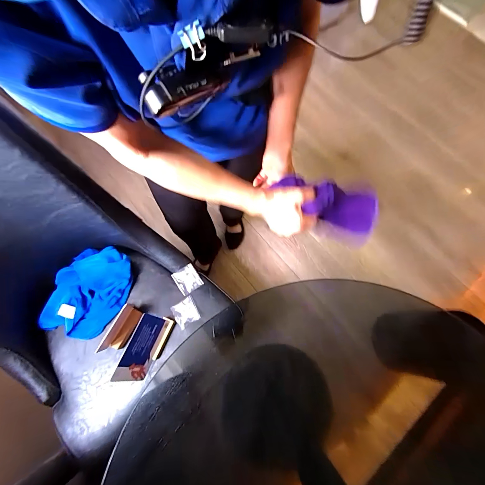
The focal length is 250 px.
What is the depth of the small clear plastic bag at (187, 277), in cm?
71.3
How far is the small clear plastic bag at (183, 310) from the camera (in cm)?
67.4
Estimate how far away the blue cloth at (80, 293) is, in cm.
66.2
